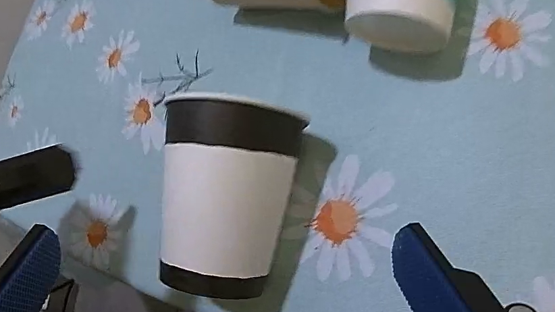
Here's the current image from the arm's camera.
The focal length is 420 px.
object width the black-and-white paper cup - 0.059 m
